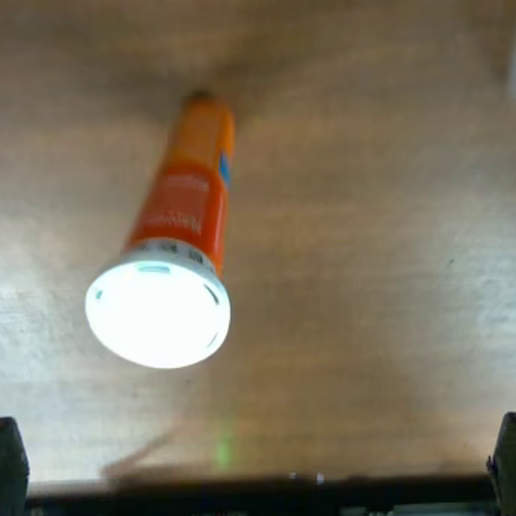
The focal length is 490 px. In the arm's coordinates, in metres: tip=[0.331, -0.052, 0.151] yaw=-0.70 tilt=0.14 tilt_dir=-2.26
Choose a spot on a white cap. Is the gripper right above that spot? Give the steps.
White cap: at (159, 301)
Spot straight below the gripper: (263, 146)
Gap right in the picture: about -0.025 m
Gap up in the picture: about 0.006 m (measured in the arm's xy plane; from this camera angle, the point appears below the landing spot)
Picture right, in the arm's axes = (cos(yaw), sin(yaw)) = (cos(-0.70), sin(-0.70)) = (0.765, -0.644)
Picture up, in the arm's axes = (-sin(yaw), cos(yaw)) = (0.644, 0.765)
Move = gap right * picture right + gap up * picture up = -0.025 * (0.765, -0.644) + 0.006 * (0.644, 0.765) = (-0.015, 0.021) m
Target = tip + move = (0.331, -0.052) + (-0.015, 0.021) = (0.316, -0.031) m
Distance to move = sqrt((-0.015)^2 + 0.021^2) = 0.026 m
Lined up (within 0.02 m)? 0.026 >= 0.02, so no
